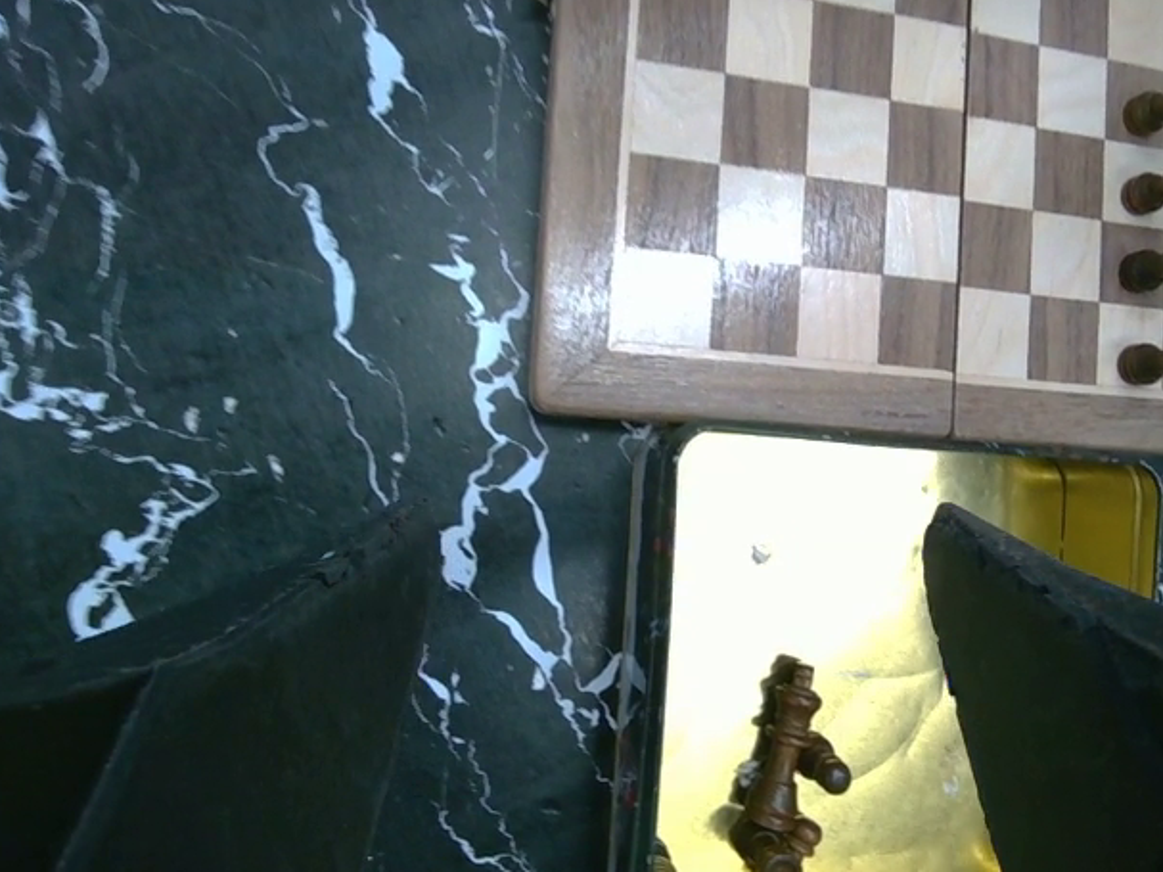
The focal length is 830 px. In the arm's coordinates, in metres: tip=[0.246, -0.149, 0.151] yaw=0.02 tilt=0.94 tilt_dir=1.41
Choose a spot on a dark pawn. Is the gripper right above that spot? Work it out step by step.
Dark pawn: at (1150, 267)
Spot straight below the gripper: (585, 489)
Error right in the image ≈ 0.196 m
Error up in the image ≈ 0.078 m
Image right, in the arm's axes = (cos(yaw), sin(yaw)) = (cos(0.02), sin(0.02)) = (1.000, 0.020)
Image up, in the arm's axes = (-sin(yaw), cos(yaw)) = (-0.020, 1.000)
Move = error right · image right + error up · image up = 0.196 · (1.000, 0.020) + 0.078 · (-0.020, 1.000) = (0.194, 0.082) m
Target = tip + move = (0.246, -0.149) + (0.194, 0.082) = (0.440, -0.067) m
Length of the move = √(0.194² + 0.082²) = 0.211 m
Lined up (within 0.02 m)? 0.211 ≥ 0.02, so no
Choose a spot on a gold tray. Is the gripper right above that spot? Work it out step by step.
Gold tray: at (805, 512)
Spot straight below the gripper: (585, 489)
Error right in the image ≈ 0.078 m
Error up in the image ≈ -0.009 m
Image right, in the arm's axes = (cos(yaw), sin(yaw)) = (cos(0.02), sin(0.02)) = (1.000, 0.020)
Image up, in the arm's axes = (-sin(yaw), cos(yaw)) = (-0.020, 1.000)
Move = error right · image right + error up · image up = 0.078 · (1.000, 0.020) + (-0.009) · (-0.020, 1.000) = (0.078, -0.007) m
Target = tip + move = (0.246, -0.149) + (0.078, -0.007) = (0.324, -0.156) m
Length of the move = √(0.078² + (-0.007)²) = 0.078 m
Lined up (within 0.02 m)? 0.078 ≥ 0.02, so no
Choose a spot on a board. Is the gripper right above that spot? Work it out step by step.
Board: at (840, 229)
Spot straight below the gripper: (585, 489)
Error right in the image ≈ 0.082 m
Error up in the image ≈ 0.087 m
Image right, in the arm's axes = (cos(yaw), sin(yaw)) = (cos(0.02), sin(0.02)) = (1.000, 0.020)
Image up, in the arm's axes = (-sin(yaw), cos(yaw)) = (-0.020, 1.000)
Move = error right · image right + error up · image up = 0.082 · (1.000, 0.020) + 0.087 · (-0.020, 1.000) = (0.080, 0.089) m
Target = tip + move = (0.246, -0.149) + (0.080, 0.089) = (0.326, -0.060) m
Length of the move = √(0.080² + 0.089²) = 0.120 m
Lined up (within 0.02 m)? 0.120 ≥ 0.02, so no
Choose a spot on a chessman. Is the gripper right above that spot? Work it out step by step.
Chessman: at (771, 832)
Spot straight below the gripper: (585, 489)
Error right in the image ≈ 0.062 m
Error up in the image ≈ -0.116 m
Image right, in the arm's axes = (cos(yaw), sin(yaw)) = (cos(0.02), sin(0.02)) = (1.000, 0.020)
Image up, in the arm's axes = (-sin(yaw), cos(yaw)) = (-0.020, 1.000)
Move = error right · image right + error up · image up = 0.062 · (1.000, 0.020) + (-0.116) · (-0.020, 1.000) = (0.064, -0.115) m
Target = tip + move = (0.246, -0.149) + (0.064, -0.115) = (0.310, -0.264) m
Length of the move = √(0.064² + (-0.115)²) = 0.132 m
Lined up (within 0.02 m)? 0.132 ≥ 0.02, so no
